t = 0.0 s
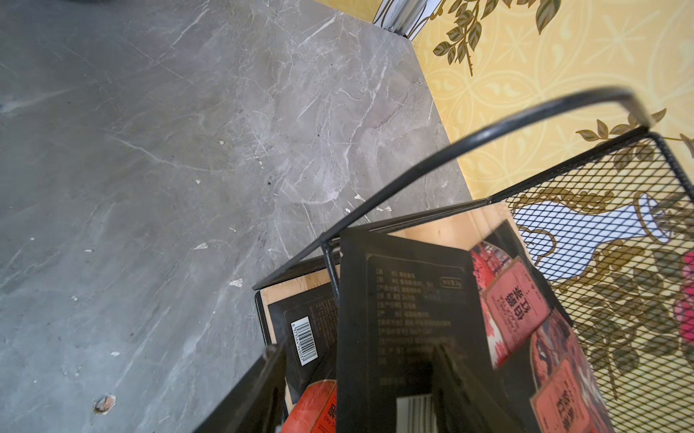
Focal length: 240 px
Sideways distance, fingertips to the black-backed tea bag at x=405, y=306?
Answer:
2.0 centimetres to the right
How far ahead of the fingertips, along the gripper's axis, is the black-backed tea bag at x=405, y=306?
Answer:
1.3 centimetres
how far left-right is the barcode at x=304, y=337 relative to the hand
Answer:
4.7 centimetres to the left
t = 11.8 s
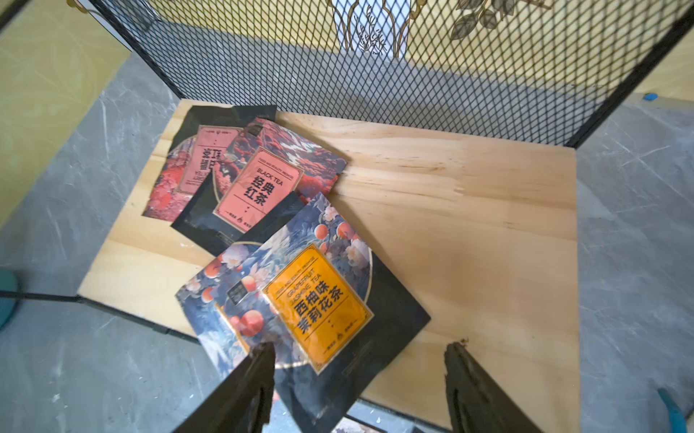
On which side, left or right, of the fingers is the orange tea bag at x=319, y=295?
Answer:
left
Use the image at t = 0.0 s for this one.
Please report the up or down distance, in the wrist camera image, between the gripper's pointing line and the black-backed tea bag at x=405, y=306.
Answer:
1.2 centimetres up
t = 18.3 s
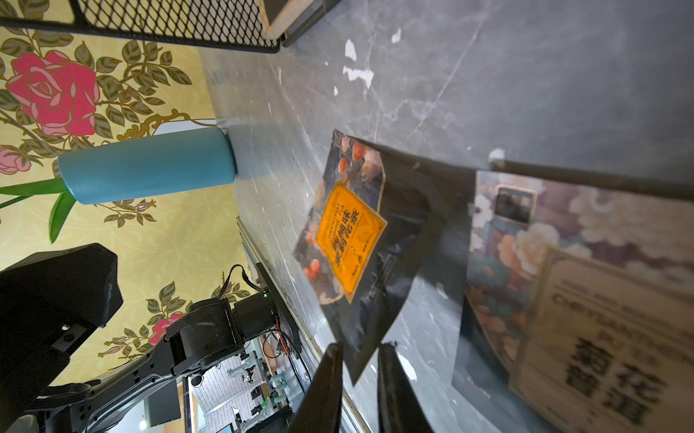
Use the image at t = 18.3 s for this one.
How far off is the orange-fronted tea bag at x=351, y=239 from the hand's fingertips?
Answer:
4.2 centimetres
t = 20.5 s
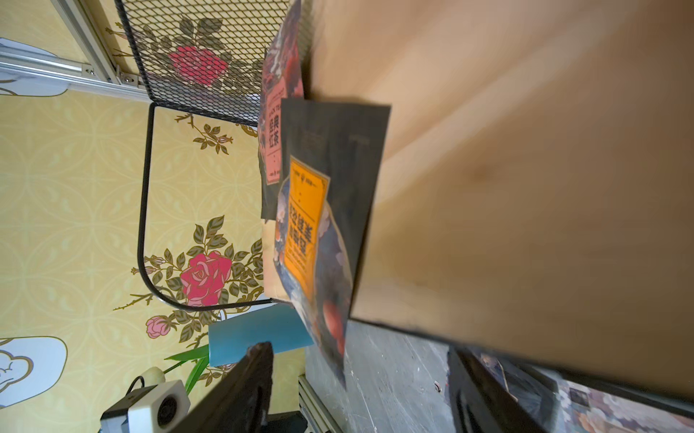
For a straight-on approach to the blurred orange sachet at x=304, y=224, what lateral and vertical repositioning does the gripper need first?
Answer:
2.0 centimetres to the left, 4.4 centimetres up
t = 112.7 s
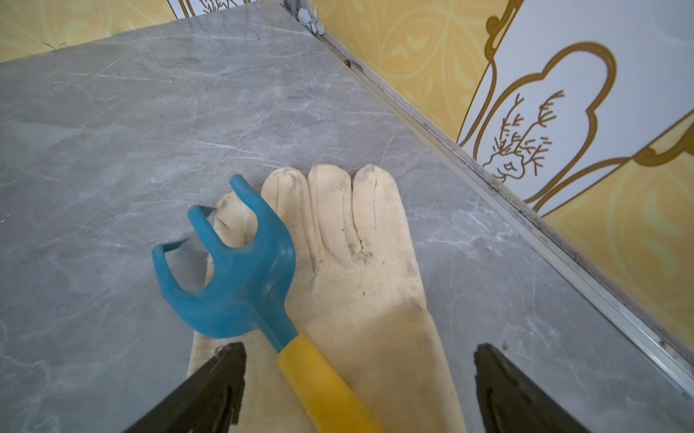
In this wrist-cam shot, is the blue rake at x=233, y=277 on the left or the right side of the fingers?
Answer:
left
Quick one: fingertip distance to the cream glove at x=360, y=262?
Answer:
6.6 centimetres
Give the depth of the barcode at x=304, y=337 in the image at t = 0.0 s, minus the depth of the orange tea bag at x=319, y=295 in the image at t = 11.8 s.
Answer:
9.6 centimetres
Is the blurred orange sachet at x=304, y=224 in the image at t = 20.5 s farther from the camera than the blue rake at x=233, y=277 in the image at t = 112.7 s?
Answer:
no
